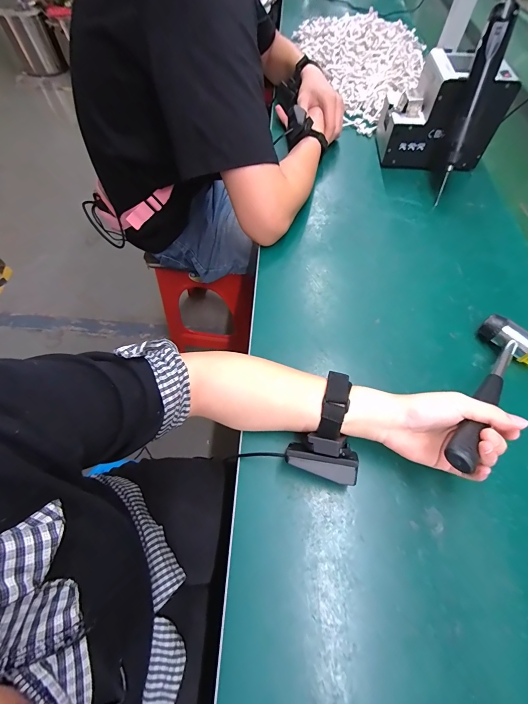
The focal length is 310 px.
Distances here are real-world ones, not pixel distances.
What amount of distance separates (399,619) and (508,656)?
8.7 centimetres

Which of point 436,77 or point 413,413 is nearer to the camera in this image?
point 413,413

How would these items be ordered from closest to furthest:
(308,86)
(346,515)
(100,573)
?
(346,515) → (100,573) → (308,86)

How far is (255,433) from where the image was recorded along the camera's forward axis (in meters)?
0.358

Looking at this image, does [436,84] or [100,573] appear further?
[436,84]

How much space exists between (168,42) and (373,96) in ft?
1.763

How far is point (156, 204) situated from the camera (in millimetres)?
687

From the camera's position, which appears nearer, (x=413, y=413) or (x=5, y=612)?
(x=5, y=612)

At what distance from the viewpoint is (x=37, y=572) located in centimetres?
14.7

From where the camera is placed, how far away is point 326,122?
597mm

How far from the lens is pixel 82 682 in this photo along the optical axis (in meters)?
0.164

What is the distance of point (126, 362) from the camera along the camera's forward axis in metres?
0.281

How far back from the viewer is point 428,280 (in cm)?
46.5

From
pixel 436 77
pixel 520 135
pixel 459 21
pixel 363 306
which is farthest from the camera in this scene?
pixel 520 135

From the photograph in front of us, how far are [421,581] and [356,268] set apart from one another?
0.393m

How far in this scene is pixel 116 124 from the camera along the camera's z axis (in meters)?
0.503

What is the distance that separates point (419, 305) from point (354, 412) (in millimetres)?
233

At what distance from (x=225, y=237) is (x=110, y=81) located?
0.314 metres

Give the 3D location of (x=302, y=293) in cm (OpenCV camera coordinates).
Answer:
(5.8, -8.8, 46.5)

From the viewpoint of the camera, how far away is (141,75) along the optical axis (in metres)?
0.449

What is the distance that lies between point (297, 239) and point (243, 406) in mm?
328

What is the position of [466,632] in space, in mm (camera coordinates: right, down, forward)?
(176, 244, 272)

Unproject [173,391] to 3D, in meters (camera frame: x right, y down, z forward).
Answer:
(-0.086, 0.038, 0.301)
